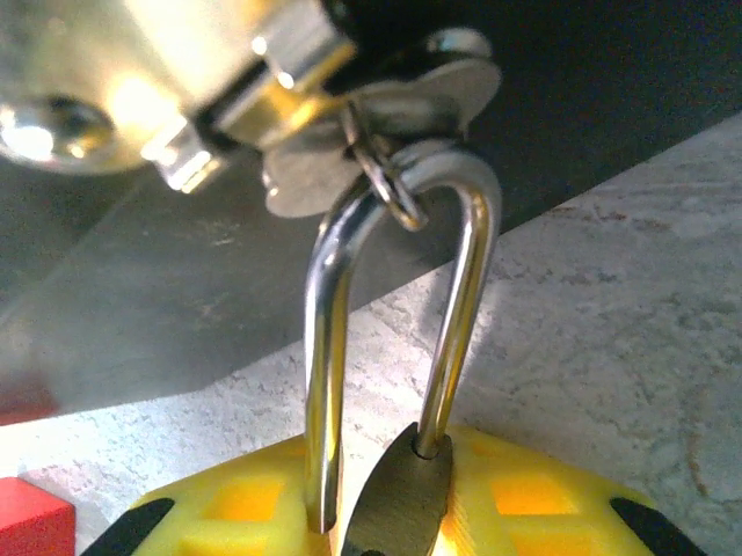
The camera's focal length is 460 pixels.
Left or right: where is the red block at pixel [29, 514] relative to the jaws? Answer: Easy: left.
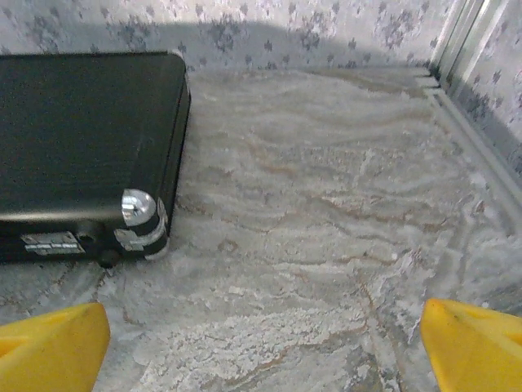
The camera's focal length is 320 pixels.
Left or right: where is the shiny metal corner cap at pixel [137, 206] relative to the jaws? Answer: Easy: left.
